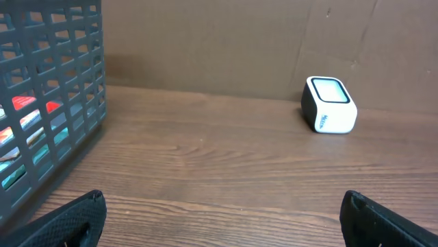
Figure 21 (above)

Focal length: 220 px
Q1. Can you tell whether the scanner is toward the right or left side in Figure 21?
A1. right

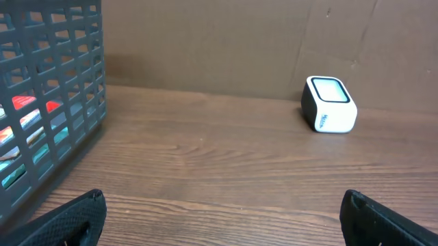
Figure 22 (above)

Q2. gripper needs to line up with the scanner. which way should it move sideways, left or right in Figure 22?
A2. right

